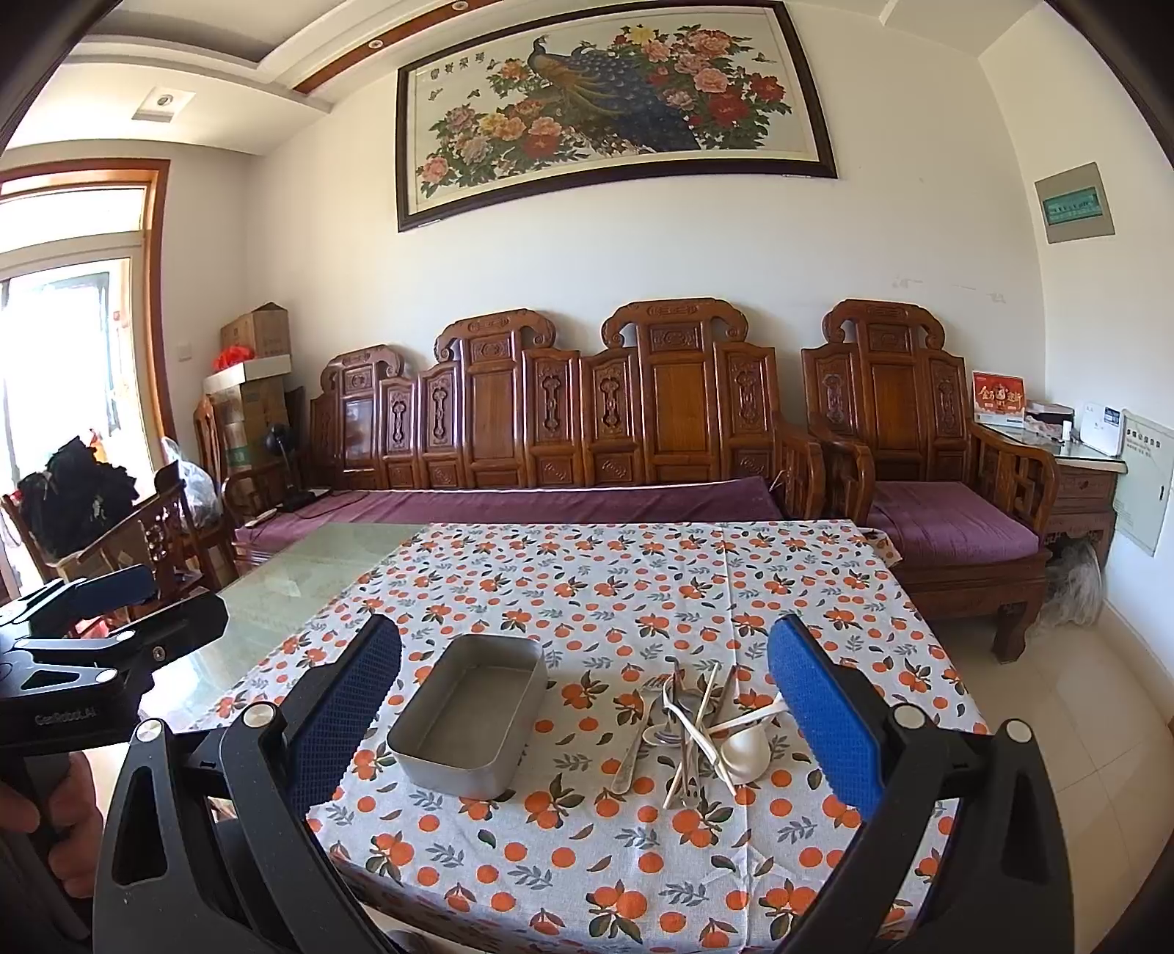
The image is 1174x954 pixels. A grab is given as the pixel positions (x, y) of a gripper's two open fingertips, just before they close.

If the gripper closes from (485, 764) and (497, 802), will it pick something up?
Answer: Yes

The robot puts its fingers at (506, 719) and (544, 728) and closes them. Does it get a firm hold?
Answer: Yes

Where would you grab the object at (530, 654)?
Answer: [[503, 715], [549, 726]]

